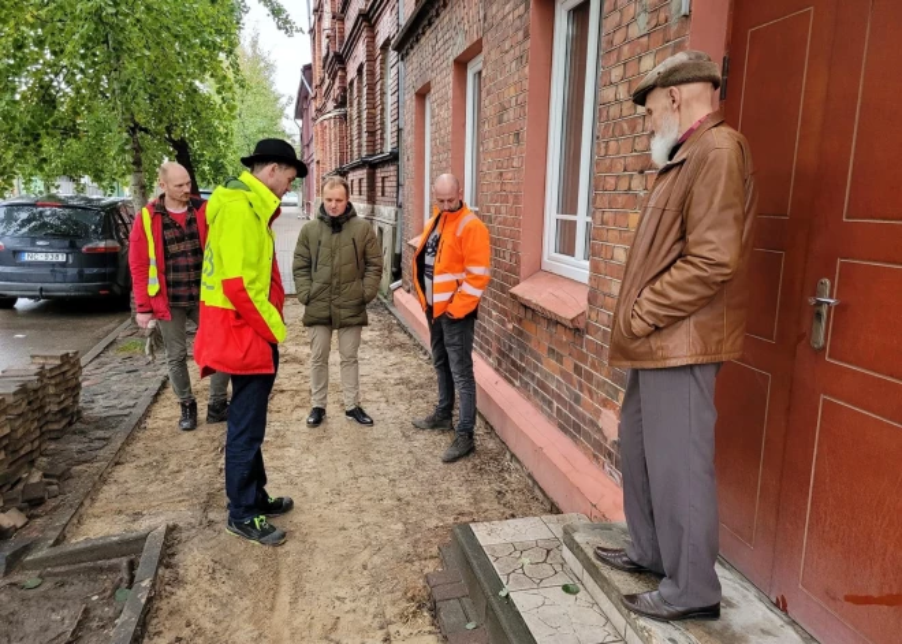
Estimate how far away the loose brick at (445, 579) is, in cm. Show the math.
Opposite edges: (426, 580), (459, 574)
Actual span ≈ 16.4 cm
Span in the image = √((459 − 426)² + (580 − 574)²) = 34 px
Focal length ≈ 630 px
Depth = focal length × actual span / span in the image = 630 × 16.4 / 34 = 303.9 cm
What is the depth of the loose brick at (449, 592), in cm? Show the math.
Opposite edges: (430, 595), (467, 588)
Actual span ≈ 17.2 cm
Span in the image = √((467 − 430)² + (595 − 588)²) = 38 px
Depth = focal length × actual span / span in the image = 630 × 17.2 / 38 = 285.2 cm
